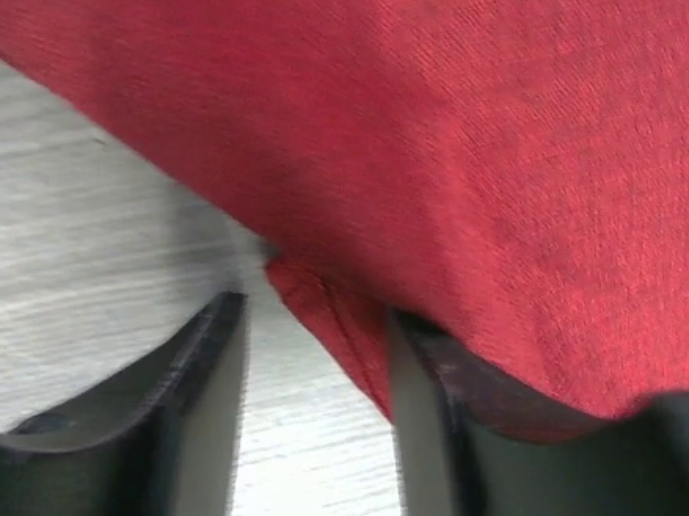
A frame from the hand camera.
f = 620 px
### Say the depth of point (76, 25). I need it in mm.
That's 113 millimetres.

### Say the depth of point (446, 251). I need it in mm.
That's 152 millimetres.

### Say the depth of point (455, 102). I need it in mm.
That's 143 millimetres.

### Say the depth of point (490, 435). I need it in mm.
That's 67 millimetres.

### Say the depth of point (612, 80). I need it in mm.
That's 153 millimetres.

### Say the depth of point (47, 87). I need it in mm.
That's 121 millimetres.

